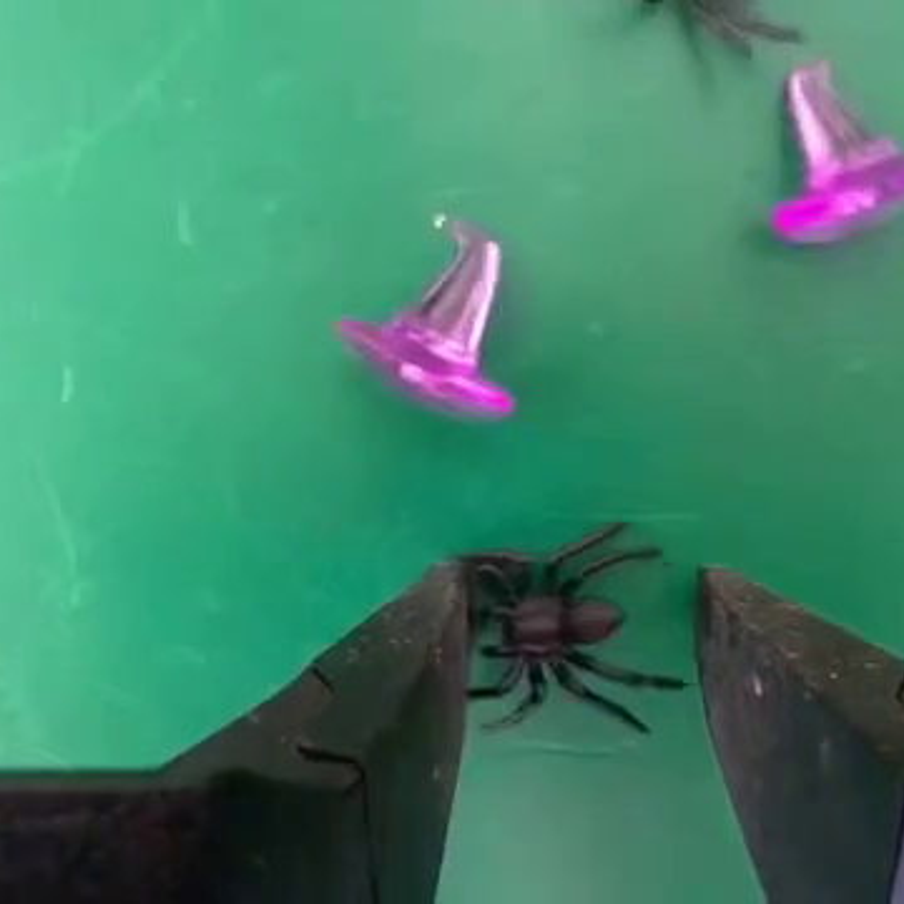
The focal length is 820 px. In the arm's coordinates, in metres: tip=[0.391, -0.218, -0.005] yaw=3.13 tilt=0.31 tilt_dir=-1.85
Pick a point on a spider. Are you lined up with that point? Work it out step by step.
Spider: pixel (556, 618)
Where the gripper would land: (584, 601)
Error right in the image: about -0.005 m
Error up in the image: about -0.001 m
Image right, in the arm's axes = (cos(yaw), sin(yaw)) = (cos(3.13), sin(3.13)) = (-1.000, 0.012)
Image up, in the arm's axes = (-sin(yaw), cos(yaw)) = (-0.012, -1.000)
Move = error right * image right + error up * image up = -0.005 * (-1.000, 0.012) + (-0.001) * (-0.012, -1.000) = (0.005, 0.001) m
Goal = tip + move = (0.391, -0.218) + (0.005, 0.001) = (0.396, -0.217) m
Distance to move = sqrt(0.005^2 + 0.001^2) = 0.005 m
Lined up (within 0.02 m)? 0.005 < 0.02, so yes
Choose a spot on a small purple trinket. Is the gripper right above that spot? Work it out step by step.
Small purple trinket: pixel (867, 179)
Where the gripper would land: (584, 601)
Error right in the image: about 0.033 m
Error up in the image: about 0.053 m
Image right, in the arm's axes = (cos(yaw), sin(yaw)) = (cos(3.13), sin(3.13)) = (-1.000, 0.012)
Image up, in the arm's axes = (-sin(yaw), cos(yaw)) = (-0.012, -1.000)
Move = error right * image right + error up * image up = 0.033 * (-1.000, 0.012) + 0.053 * (-0.012, -1.000) = (-0.034, -0.053) m
Goal = tip + move = (0.391, -0.218) + (-0.034, -0.053) = (0.357, -0.271) m
Distance to move = sqrt((-0.034)^2 + (-0.053)^2) = 0.063 m
Lined up (within 0.02 m)? 0.063 >= 0.02, so no
